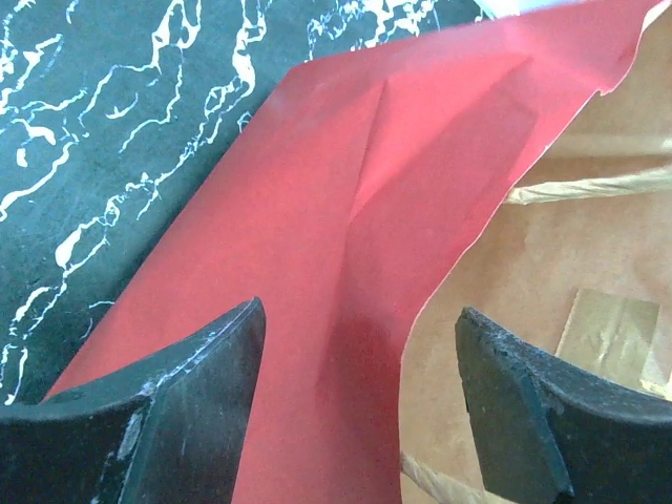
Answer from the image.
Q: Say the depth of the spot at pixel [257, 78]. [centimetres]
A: About 37.4 centimetres.
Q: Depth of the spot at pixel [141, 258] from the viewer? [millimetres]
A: About 333 millimetres.
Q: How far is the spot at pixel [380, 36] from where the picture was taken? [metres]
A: About 0.424 metres.
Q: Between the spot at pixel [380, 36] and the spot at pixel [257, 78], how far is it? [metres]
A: About 0.132 metres.
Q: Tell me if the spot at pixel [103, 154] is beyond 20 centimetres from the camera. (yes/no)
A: Yes.
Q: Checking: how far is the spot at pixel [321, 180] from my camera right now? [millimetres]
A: About 216 millimetres.
